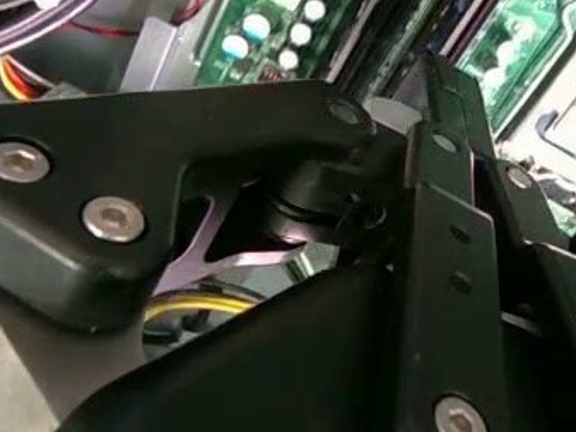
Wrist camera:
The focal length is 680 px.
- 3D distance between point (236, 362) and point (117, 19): 18.6 cm
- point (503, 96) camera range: 20.0 cm
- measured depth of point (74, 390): 7.1 cm
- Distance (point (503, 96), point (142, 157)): 14.4 cm
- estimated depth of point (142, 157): 8.6 cm
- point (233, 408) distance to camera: 6.5 cm
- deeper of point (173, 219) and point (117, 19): Point (117, 19)
